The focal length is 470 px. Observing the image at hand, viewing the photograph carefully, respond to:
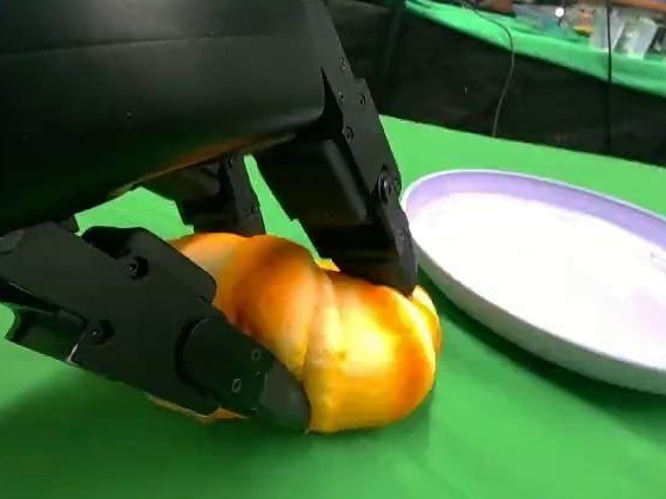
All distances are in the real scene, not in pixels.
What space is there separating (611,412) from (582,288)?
91 millimetres

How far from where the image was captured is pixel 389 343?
0.432 feet

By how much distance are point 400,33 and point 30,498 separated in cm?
89.8

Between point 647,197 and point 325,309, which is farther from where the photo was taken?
point 647,197

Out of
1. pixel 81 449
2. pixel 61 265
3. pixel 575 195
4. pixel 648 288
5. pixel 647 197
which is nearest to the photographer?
pixel 61 265

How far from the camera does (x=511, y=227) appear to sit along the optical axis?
0.30 m

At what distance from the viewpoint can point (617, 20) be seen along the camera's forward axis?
0.87 metres

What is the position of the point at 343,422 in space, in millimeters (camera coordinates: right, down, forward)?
(3, 49, 131)

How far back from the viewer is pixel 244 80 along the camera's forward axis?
75mm

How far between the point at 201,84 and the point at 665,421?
0.20 m

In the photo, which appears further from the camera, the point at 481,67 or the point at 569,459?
the point at 481,67

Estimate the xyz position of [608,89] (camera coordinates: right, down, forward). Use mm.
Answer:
(518, -303, 873)

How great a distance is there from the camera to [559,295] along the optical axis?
0.777ft

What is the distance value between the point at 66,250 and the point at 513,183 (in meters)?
0.30

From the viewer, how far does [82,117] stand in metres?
0.06

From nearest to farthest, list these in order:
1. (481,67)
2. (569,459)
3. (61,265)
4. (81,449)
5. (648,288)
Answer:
(61,265), (81,449), (569,459), (648,288), (481,67)

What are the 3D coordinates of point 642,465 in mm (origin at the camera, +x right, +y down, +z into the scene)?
(102, 71, 152)

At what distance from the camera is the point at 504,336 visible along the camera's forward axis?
191mm

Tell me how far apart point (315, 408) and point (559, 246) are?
0.22m

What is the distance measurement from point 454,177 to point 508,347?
0.458 feet

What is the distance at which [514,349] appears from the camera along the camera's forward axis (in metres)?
0.20

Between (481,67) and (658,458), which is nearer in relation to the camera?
(658,458)

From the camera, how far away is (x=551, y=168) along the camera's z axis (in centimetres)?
44.3
